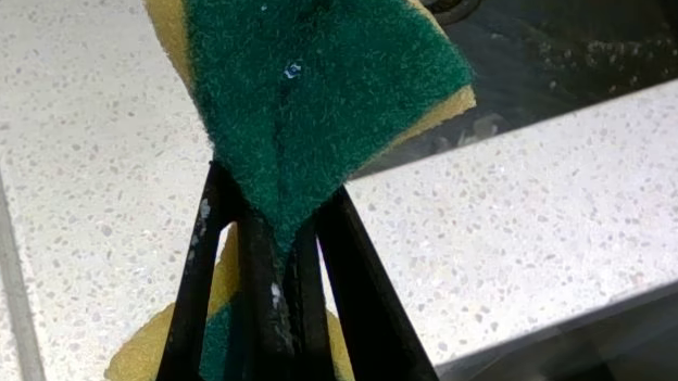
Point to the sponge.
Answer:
(305, 67)

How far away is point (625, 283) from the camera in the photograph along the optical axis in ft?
1.169

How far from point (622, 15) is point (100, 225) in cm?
62.0

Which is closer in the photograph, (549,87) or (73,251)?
(73,251)

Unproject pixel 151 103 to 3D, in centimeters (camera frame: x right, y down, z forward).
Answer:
(-9.4, -4.4, 34.5)

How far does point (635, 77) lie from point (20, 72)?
0.585 m

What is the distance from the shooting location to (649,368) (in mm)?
1080

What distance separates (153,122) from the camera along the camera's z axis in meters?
0.340

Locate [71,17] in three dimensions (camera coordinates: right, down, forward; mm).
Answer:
(-143, -93, 360)

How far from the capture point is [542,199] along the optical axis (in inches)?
14.56

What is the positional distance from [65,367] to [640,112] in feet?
1.056

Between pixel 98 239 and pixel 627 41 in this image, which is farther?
pixel 627 41

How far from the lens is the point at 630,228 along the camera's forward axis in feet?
1.223

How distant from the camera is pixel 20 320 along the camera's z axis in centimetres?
27.3

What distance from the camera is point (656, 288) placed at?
36.1cm

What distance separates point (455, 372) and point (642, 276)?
0.101 m

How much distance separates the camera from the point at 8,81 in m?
0.337

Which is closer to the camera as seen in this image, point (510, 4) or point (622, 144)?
point (622, 144)
